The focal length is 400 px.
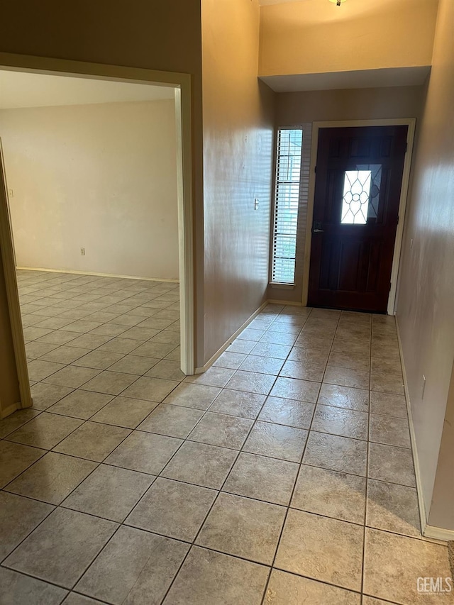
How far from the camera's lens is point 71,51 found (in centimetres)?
231

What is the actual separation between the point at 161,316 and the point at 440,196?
3.10 meters

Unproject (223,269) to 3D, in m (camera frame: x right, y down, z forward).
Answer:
(-0.03, -0.27, 3.37)

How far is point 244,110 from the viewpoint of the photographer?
353cm

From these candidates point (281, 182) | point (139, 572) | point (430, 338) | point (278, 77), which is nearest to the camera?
point (139, 572)

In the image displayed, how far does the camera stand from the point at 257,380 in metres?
3.01

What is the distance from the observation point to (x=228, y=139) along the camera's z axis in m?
3.20

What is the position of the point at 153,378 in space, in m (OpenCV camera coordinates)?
(-0.55, 0.57, 3.04)

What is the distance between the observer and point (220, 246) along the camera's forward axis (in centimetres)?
324

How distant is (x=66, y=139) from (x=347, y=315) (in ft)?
16.2

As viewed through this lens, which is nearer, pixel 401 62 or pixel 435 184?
pixel 435 184

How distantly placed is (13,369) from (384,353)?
114 inches

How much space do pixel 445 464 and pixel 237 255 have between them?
2510 millimetres

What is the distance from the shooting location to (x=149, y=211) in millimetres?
6094

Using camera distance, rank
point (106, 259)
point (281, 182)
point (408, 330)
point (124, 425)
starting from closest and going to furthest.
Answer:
point (124, 425), point (408, 330), point (281, 182), point (106, 259)

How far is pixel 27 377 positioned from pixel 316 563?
2005 millimetres

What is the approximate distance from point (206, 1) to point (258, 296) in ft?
9.11

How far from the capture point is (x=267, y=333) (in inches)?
157

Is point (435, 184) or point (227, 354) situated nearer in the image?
point (435, 184)

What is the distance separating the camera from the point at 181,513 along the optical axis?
1767mm

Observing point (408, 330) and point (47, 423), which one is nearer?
point (47, 423)

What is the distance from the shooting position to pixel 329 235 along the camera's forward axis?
15.2 ft

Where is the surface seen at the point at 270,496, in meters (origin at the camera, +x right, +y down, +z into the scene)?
(0.20, 0.90, 1.88)
